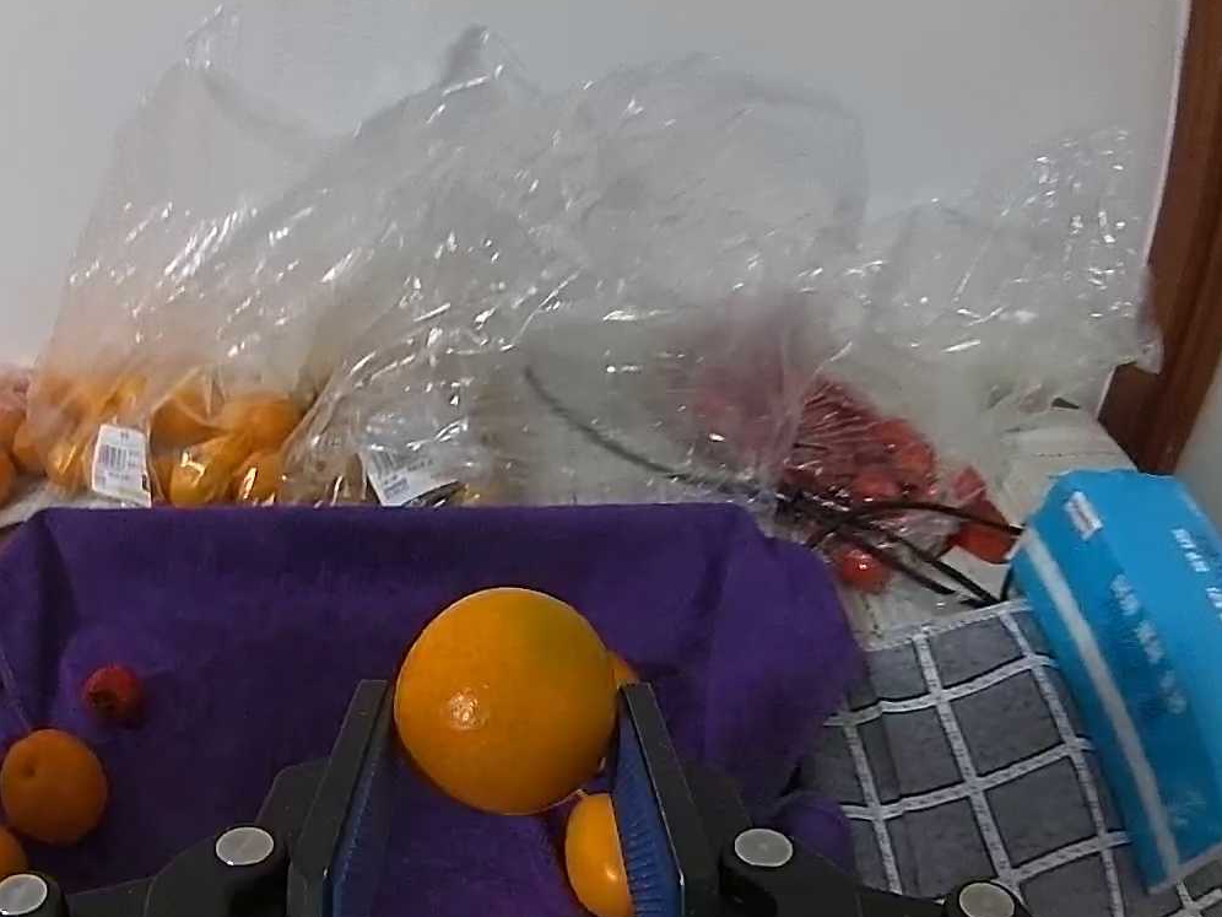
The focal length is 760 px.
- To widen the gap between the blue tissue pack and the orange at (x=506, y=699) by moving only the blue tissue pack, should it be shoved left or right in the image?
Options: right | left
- right
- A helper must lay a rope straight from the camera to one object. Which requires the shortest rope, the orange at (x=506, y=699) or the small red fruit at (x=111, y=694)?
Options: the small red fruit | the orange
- the orange
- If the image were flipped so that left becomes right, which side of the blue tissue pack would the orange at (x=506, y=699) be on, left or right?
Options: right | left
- right
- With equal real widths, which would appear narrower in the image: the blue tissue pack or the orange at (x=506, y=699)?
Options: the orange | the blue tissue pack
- the blue tissue pack
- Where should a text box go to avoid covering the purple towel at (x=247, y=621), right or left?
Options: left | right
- right
